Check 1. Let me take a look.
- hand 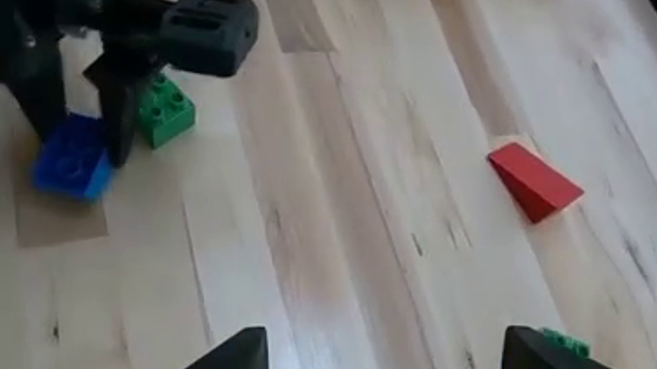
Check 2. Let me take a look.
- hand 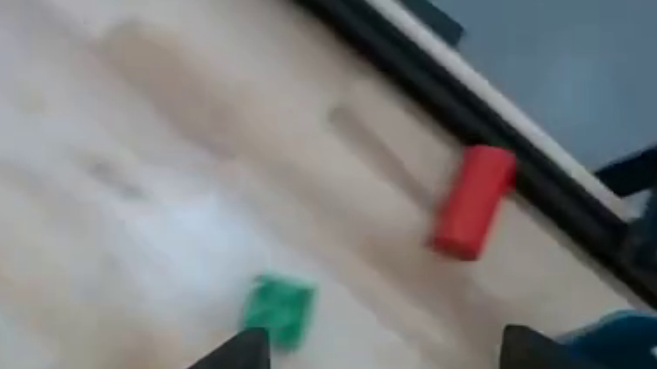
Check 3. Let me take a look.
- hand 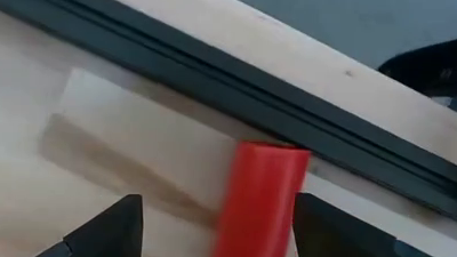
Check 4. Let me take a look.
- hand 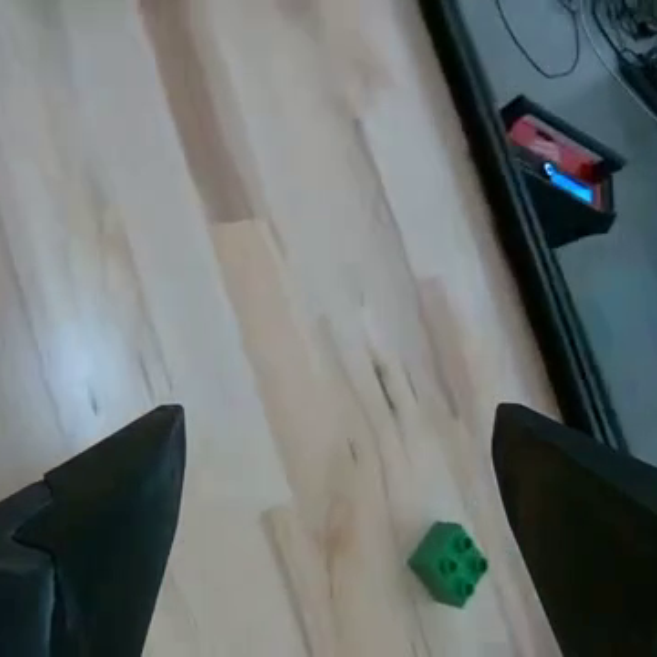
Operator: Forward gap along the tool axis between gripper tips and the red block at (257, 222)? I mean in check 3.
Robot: Approx. 26 mm.
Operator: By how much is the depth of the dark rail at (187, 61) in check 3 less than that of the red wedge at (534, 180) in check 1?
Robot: 241 mm.
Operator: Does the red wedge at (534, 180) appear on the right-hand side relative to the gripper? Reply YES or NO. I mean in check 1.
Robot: YES.
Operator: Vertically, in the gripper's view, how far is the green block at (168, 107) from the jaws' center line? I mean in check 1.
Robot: Up 21 mm.
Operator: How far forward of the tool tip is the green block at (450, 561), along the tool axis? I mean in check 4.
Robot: Approx. 159 mm.
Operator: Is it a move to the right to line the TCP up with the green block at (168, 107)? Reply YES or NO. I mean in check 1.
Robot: NO.
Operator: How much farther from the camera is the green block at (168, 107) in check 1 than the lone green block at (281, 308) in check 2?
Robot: 58 mm.
